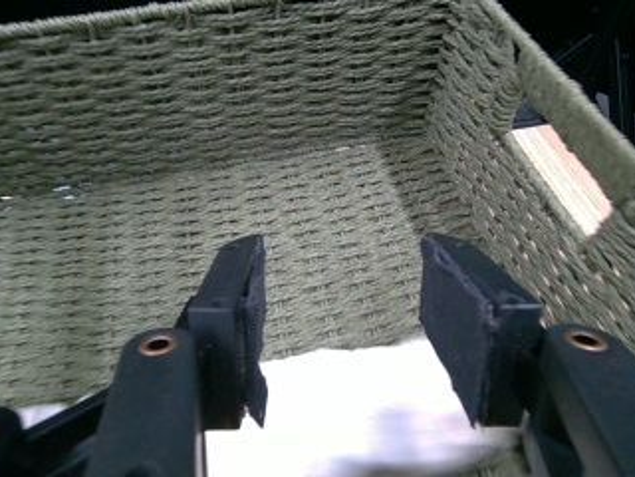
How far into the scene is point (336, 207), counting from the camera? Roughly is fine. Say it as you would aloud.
Two hundred ninety-seven millimetres.
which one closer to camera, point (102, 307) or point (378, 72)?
Point (102, 307).
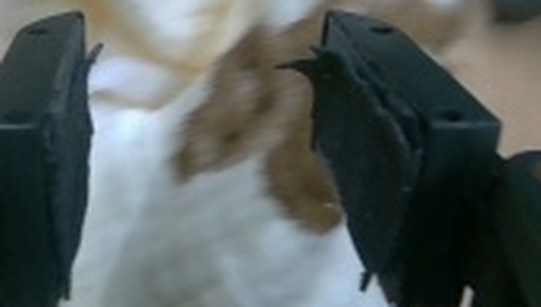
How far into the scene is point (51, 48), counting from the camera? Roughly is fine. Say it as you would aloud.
Ninety millimetres.
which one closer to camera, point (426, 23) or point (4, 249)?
Point (4, 249).
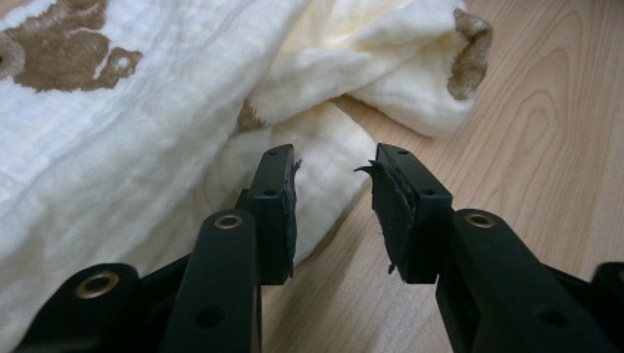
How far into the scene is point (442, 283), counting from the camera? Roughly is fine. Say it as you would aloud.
Seventy-five millimetres.
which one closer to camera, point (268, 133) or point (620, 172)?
Point (268, 133).
